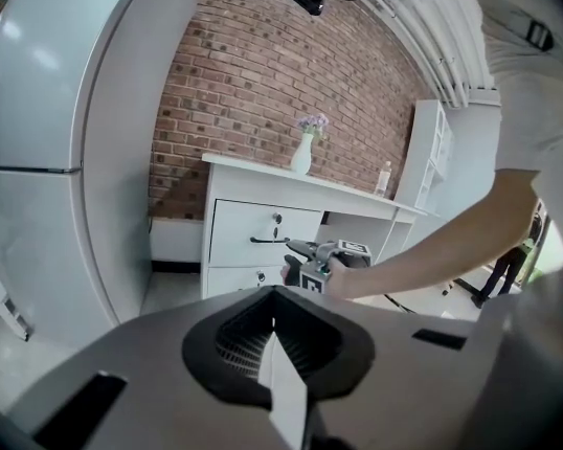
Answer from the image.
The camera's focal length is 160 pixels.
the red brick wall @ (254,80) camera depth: 0.637 metres
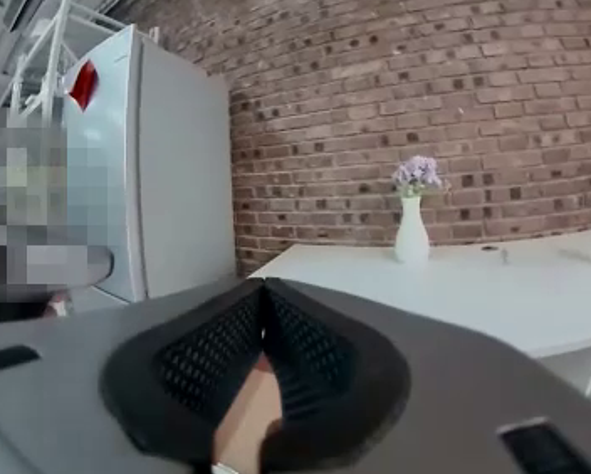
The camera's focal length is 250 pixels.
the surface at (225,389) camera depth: 0.091 metres
